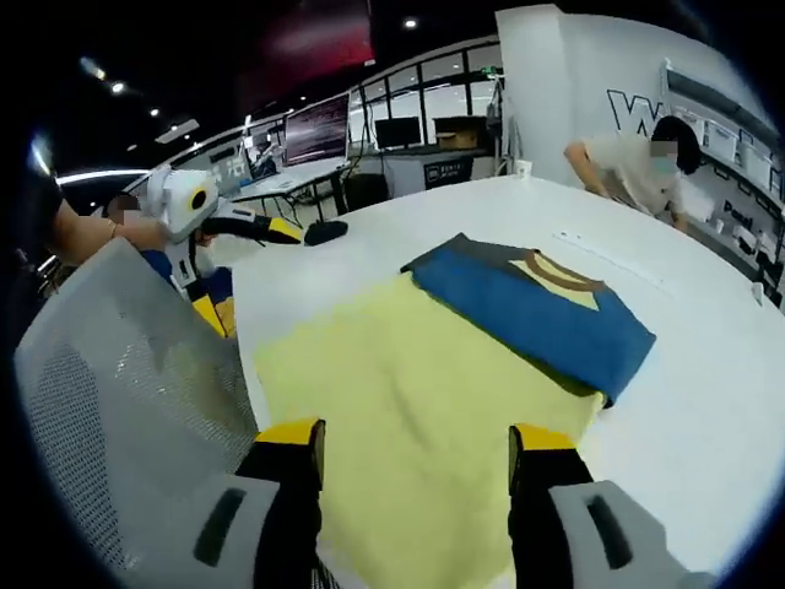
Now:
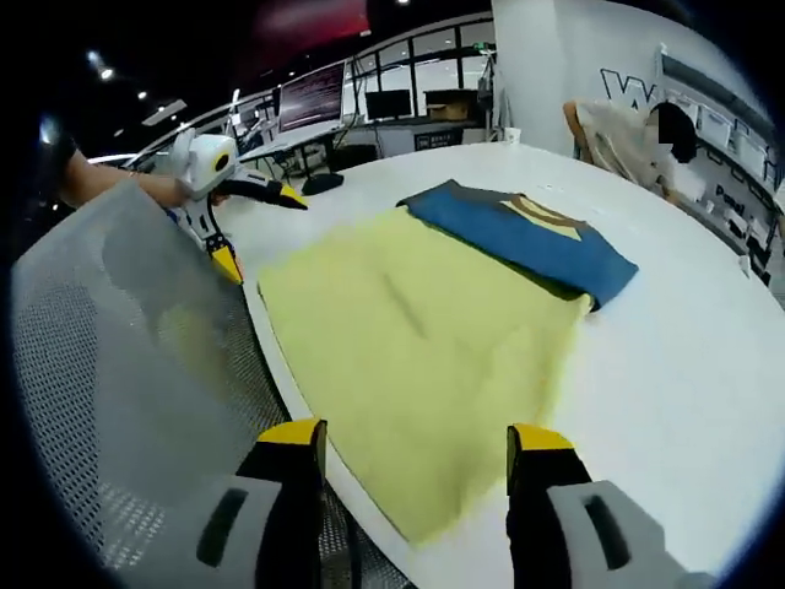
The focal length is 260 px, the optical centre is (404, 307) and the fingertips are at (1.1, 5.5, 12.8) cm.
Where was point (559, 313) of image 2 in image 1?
[570, 412]
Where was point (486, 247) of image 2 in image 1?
[495, 331]
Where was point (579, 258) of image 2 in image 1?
[595, 336]
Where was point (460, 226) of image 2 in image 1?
[468, 301]
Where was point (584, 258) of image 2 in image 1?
[600, 335]
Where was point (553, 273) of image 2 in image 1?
[566, 363]
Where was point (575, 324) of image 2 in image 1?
[587, 428]
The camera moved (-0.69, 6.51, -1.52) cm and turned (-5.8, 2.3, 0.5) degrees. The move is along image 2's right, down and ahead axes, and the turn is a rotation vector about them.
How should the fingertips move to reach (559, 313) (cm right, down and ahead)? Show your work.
Match in image 1: (570, 412)
Lens distortion: too large to triangulate
Estimated depth: about 19.7 cm
Right of the camera: about 13.5 cm
Down from the camera: about 0.5 cm
Offset = (right, down, depth) - fingertips = (13.5, 0.5, 19.7) - (1.1, 5.5, 12.8) = (12.4, -5.0, 6.9) cm
Between the fingers? no
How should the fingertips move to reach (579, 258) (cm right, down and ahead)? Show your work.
Match in image 1: (595, 336)
Lens distortion: too large to triangulate
Estimated depth: about 24.8 cm
Right of the camera: about 20.3 cm
Down from the camera: about -5.7 cm
Offset = (right, down, depth) - fingertips = (20.3, -5.7, 24.8) - (1.1, 5.5, 12.8) = (19.2, -11.2, 12.0) cm
Between the fingers? no
